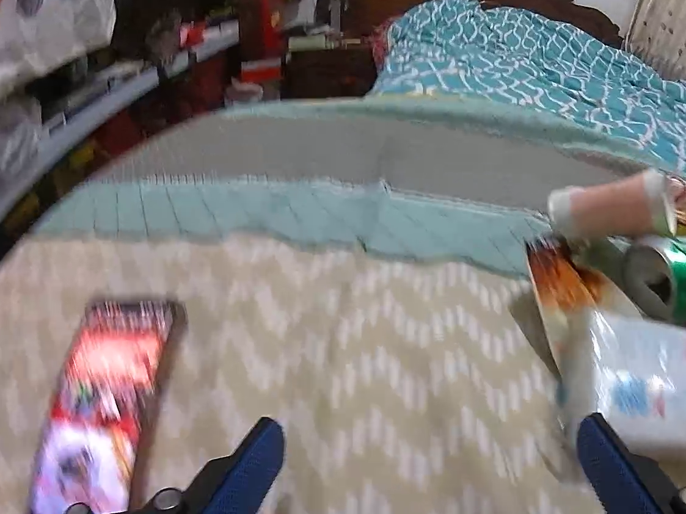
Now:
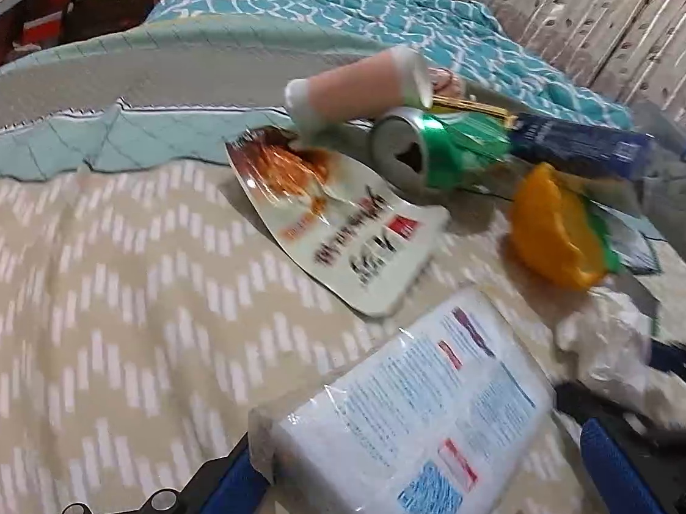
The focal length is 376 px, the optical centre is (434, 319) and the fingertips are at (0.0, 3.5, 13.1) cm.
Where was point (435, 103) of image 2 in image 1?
[677, 224]
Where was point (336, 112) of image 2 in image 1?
[596, 231]
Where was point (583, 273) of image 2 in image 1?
out of view
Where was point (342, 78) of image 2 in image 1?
[601, 199]
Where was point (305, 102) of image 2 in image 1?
[567, 217]
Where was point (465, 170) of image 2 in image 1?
out of view
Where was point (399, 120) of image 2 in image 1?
[653, 252]
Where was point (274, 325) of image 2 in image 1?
[536, 432]
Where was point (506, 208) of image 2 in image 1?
out of view
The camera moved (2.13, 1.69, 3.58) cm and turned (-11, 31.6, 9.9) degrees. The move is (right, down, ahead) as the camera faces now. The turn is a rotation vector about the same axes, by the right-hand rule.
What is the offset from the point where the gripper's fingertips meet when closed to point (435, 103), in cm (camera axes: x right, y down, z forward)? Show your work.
In image 1: (677, 224)
Lens distortion: too large to triangulate
Depth ≈ 28.4 cm
Right of the camera ≈ 0.1 cm
Down from the camera ≈ -18.6 cm
From the fingertips = (right, down, depth) - fingertips = (0.1, -18.6, 28.4) - (0.0, 3.5, 13.1) = (0.1, -22.1, 15.3) cm
Would closing now pinch that exact spot? no
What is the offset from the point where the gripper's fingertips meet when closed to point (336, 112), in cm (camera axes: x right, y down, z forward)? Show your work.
In image 1: (596, 231)
Lens distortion: too large to triangulate
Depth ≈ 20.9 cm
Right of the camera ≈ -6.3 cm
Down from the camera ≈ -13.3 cm
From the fingertips = (right, down, depth) - fingertips = (-6.3, -13.3, 20.9) - (0.0, 3.5, 13.1) = (-6.3, -16.8, 7.8) cm
Would closing now pinch that exact spot? no
